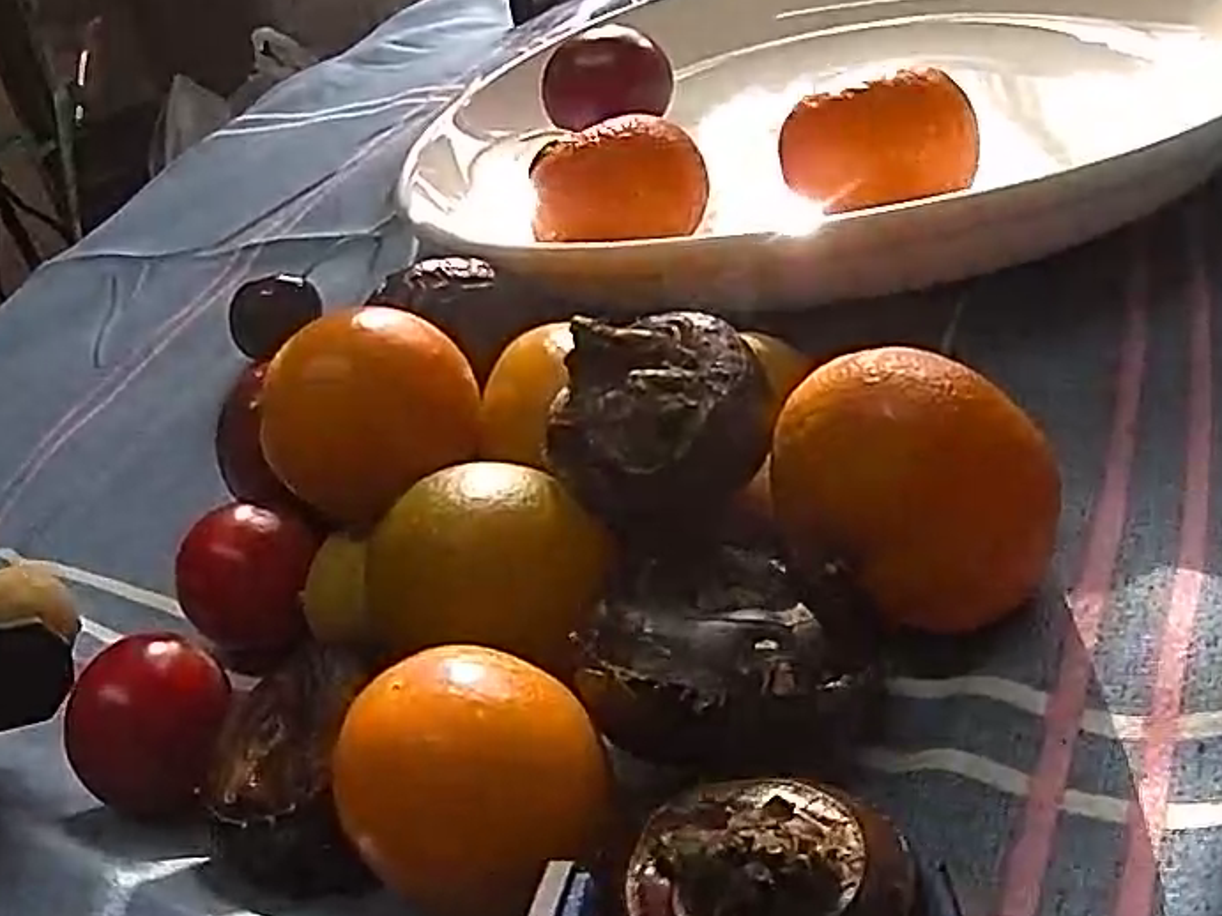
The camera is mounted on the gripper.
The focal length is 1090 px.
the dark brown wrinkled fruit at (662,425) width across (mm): 32
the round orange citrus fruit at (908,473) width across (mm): 43
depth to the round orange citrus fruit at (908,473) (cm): 14.0
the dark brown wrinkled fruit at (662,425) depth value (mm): 150
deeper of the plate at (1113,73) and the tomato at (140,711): plate
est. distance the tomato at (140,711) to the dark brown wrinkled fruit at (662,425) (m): 0.099
